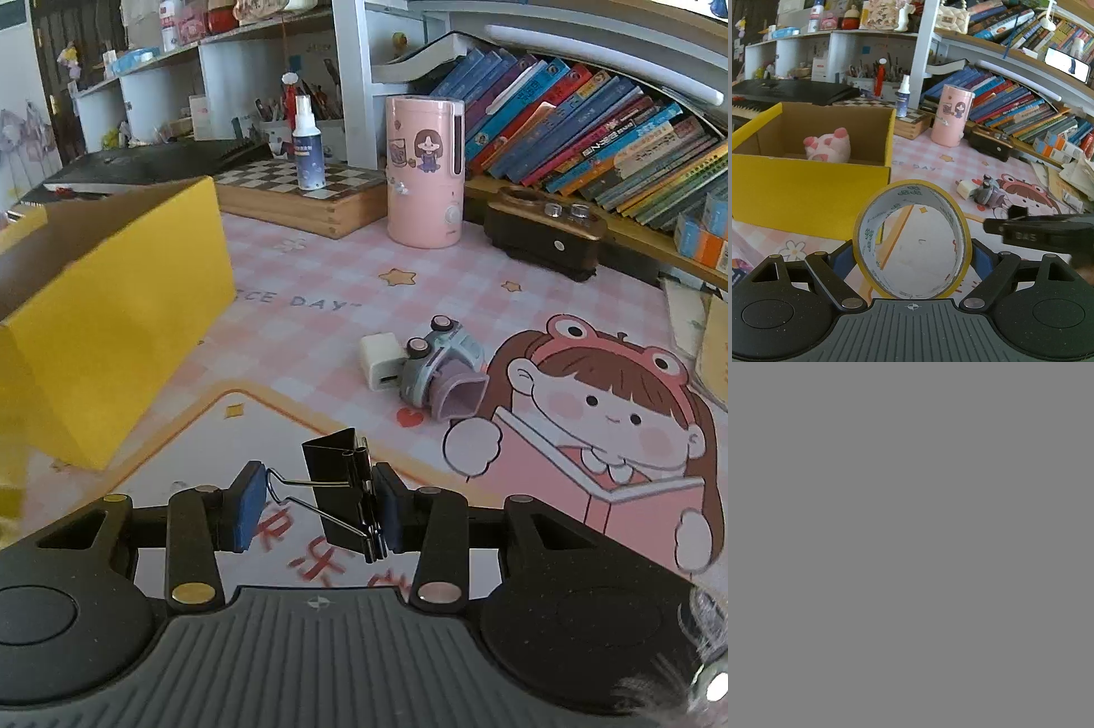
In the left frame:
What's the as-the-crow-flies distance from the black binder clip located at <345, 493> to the point at <496, 87> (m)? No need to be exact. Answer in JSON.

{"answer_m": 0.56}

distance from camera to the black binder clip located at <345, 493> (m)? No need to be exact. Answer in JSON.

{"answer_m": 0.12}

The point at <506, 62> is how far from the camera (m)? No need to be exact. Answer in JSON.

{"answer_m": 0.43}

From the camera's viewpoint, is the point at <496, 87> closer in than the pink table located at <443, 291>? Answer in JSON.

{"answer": false}

